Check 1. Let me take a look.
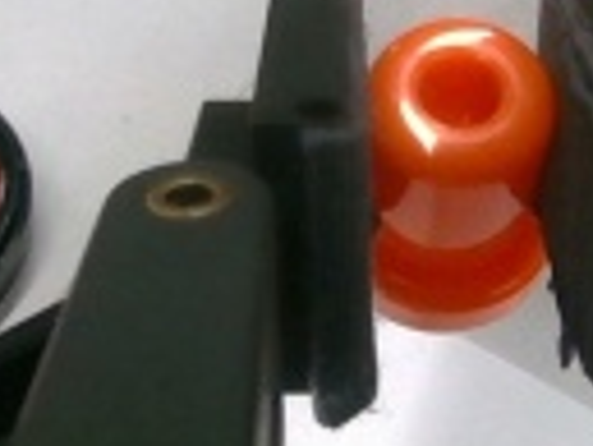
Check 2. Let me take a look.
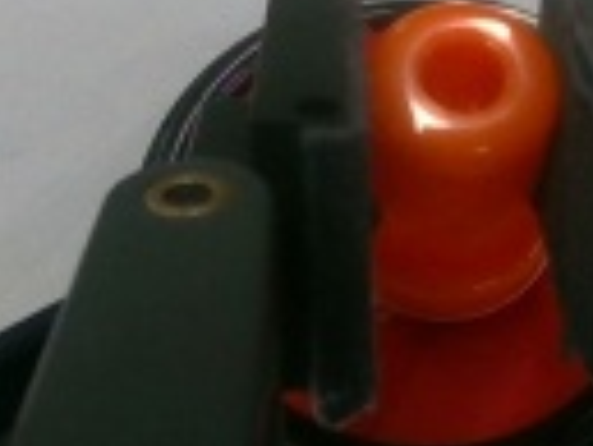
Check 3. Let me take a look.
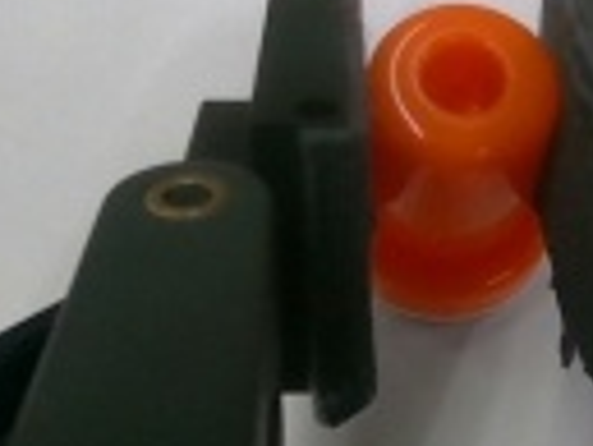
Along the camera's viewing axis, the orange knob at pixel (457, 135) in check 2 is 4 inches out.
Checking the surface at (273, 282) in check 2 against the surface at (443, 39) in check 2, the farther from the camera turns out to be the surface at (443, 39) in check 2.
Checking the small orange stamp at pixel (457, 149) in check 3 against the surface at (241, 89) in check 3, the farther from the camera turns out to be the surface at (241, 89) in check 3.
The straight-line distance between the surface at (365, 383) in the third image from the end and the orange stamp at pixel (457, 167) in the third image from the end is 1 inch.
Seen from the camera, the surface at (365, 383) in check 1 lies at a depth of 3 inches.
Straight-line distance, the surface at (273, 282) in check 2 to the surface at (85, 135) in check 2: 3 inches.
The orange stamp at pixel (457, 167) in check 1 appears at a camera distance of 4 inches.
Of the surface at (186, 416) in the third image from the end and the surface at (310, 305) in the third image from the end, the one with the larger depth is the surface at (310, 305) in the third image from the end.
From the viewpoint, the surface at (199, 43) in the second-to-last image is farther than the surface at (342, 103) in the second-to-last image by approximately 3 inches.
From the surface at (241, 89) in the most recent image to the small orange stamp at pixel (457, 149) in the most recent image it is 2 inches.
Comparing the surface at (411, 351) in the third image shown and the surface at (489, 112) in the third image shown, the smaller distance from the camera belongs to the surface at (489, 112) in the third image shown.
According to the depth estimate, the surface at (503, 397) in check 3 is 4 inches from the camera.
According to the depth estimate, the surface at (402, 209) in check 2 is 4 inches from the camera.
